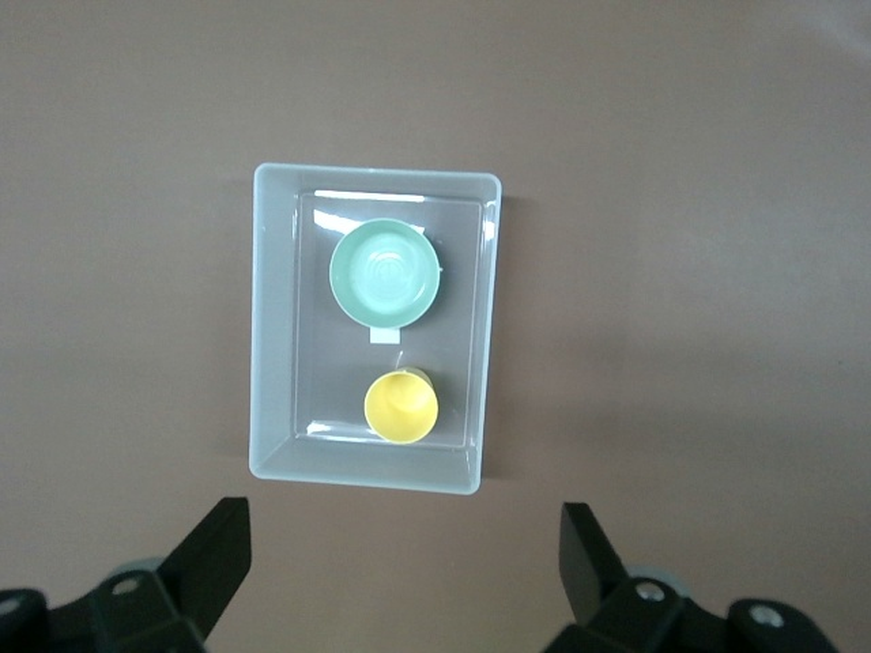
Prompt: The cup at [400, 404]: how wide, in cm?
Response: 8

